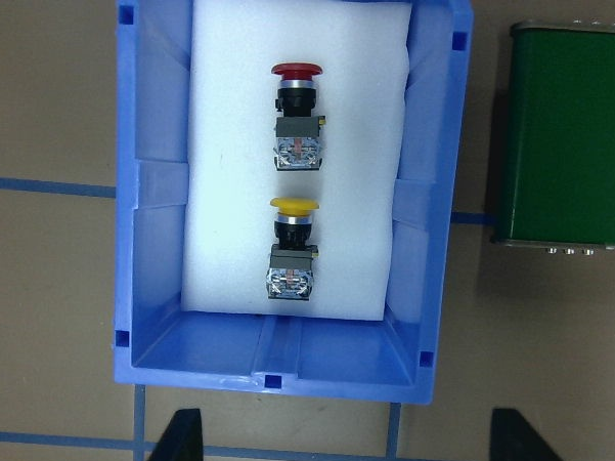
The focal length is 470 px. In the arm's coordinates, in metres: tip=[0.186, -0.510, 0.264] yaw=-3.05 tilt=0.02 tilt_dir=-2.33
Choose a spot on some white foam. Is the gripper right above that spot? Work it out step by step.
White foam: pixel (242, 36)
Going straight down, the gripper lands at: (326, 288)
Error right in the image: about -0.062 m
Error up in the image: about 0.201 m
Image right, in the arm's axes = (cos(yaw), sin(yaw)) = (cos(-3.05), sin(-3.05)) = (-0.996, -0.091)
Image up, in the arm's axes = (-sin(yaw), cos(yaw)) = (0.091, -0.996)
Move = error right * image right + error up * image up = -0.062 * (-0.996, -0.091) + 0.201 * (0.091, -0.996) = (0.080, -0.195) m
Target = tip + move = (0.186, -0.510) + (0.080, -0.195) = (0.266, -0.705) m
Distance to move = sqrt(0.080^2 + (-0.195)^2) = 0.211 m
Lined up (within 0.02 m)? 0.211 >= 0.02, so no
